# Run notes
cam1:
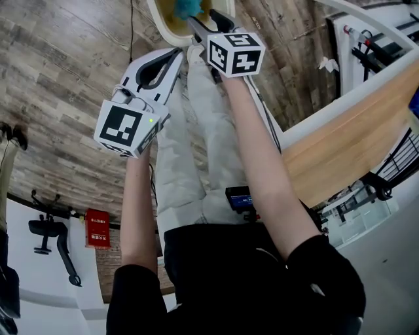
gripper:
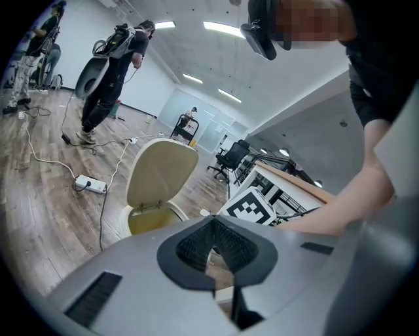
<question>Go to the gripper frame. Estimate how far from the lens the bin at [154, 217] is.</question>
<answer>314 mm.</answer>
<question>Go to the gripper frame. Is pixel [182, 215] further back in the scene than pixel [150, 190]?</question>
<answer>Yes.</answer>
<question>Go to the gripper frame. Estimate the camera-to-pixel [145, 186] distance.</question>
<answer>234 mm.</answer>
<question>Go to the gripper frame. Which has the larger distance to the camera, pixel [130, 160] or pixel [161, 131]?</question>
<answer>Pixel [161, 131].</answer>
